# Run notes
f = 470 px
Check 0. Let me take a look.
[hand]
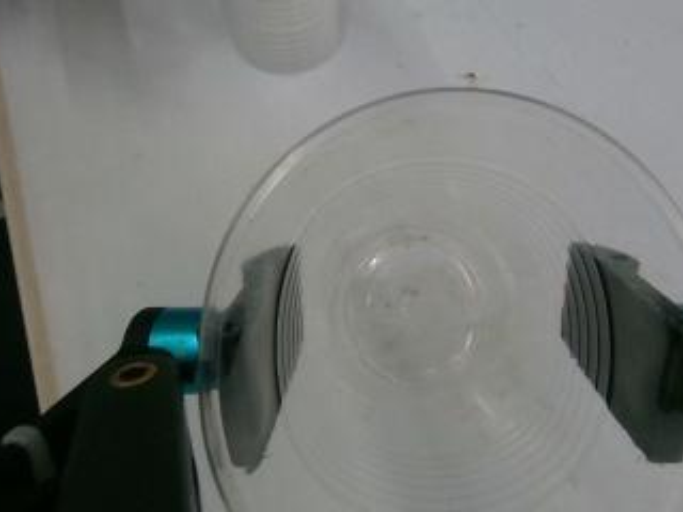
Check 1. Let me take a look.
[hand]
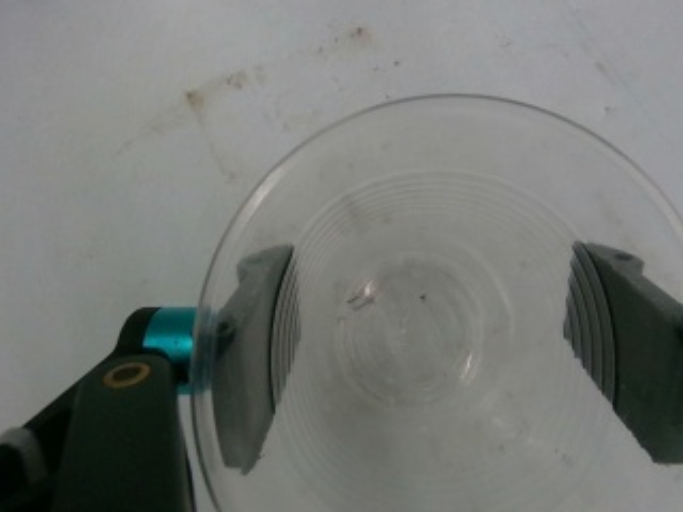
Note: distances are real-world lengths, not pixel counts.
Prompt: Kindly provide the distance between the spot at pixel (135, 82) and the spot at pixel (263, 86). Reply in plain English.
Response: The distance is about 0.05 m.

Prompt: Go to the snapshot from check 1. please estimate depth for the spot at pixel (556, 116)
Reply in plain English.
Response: 0.17 m, roughly.

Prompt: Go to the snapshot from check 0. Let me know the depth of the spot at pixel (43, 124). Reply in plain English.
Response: Close to 0.28 m.

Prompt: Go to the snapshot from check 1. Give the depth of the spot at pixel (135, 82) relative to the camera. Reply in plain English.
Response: I'd say 0.18 m.

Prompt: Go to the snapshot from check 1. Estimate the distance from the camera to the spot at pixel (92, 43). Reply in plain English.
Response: It's 0.18 m away.

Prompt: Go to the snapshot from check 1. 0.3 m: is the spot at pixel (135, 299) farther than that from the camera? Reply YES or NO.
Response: NO

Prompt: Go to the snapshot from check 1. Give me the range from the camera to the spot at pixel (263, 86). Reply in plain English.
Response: Its depth is about 0.18 m.

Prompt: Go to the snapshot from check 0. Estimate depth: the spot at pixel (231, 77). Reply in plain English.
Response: Approximately 0.29 m.

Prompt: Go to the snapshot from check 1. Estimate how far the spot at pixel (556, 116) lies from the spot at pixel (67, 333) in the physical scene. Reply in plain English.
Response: About 0.19 m apart.

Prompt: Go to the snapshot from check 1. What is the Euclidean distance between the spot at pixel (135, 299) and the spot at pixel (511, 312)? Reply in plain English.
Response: Around 0.12 m, point to point.

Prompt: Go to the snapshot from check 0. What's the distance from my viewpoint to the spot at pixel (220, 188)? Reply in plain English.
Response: 0.26 m.

